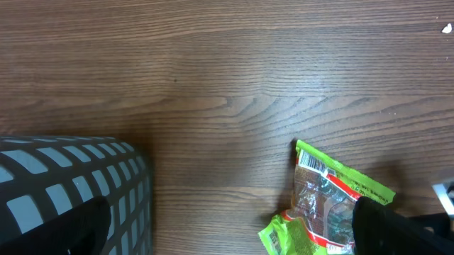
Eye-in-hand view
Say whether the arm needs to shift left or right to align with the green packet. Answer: Right.
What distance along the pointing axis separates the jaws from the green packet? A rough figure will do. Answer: 120 millimeters.
